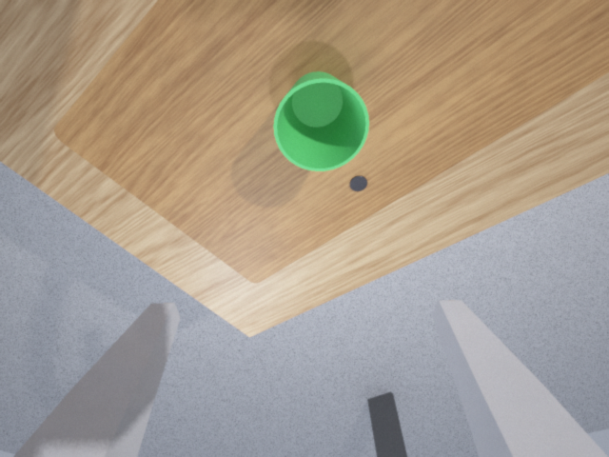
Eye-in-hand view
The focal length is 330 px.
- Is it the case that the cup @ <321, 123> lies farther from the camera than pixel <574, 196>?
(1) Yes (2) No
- 2
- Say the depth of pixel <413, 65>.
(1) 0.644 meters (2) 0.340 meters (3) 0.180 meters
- 2
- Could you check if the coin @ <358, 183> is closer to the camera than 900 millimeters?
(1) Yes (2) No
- 1
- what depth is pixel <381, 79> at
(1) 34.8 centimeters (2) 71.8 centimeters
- 1
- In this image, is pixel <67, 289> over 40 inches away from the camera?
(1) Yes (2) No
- 1
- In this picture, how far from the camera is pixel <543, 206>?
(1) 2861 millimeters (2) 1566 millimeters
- 2
